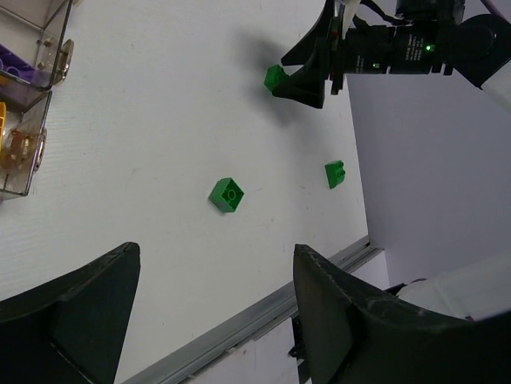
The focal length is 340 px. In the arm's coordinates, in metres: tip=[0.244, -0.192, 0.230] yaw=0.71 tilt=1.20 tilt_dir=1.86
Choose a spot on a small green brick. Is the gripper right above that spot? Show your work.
Small green brick: at (227, 195)
Going straight down, the gripper lands at: (44, 254)
Gap right in the picture ≈ 0.201 m
Gap up in the picture ≈ 0.075 m
Picture right, in the arm's axes = (cos(yaw), sin(yaw)) = (cos(0.71), sin(0.71)) = (0.758, 0.652)
Picture up, in the arm's axes = (-sin(yaw), cos(yaw)) = (-0.652, 0.758)
Move = gap right × picture right + gap up × picture up = 0.201 × (0.758, 0.652) + 0.075 × (-0.652, 0.758) = (0.103, 0.188) m
Goal = tip + move = (0.244, -0.192) + (0.103, 0.188) = (0.347, -0.004) m
Distance to move = √(0.103² + 0.188²) = 0.214 m
Lined up (within 0.02 m)? 0.214 ≥ 0.02, so no
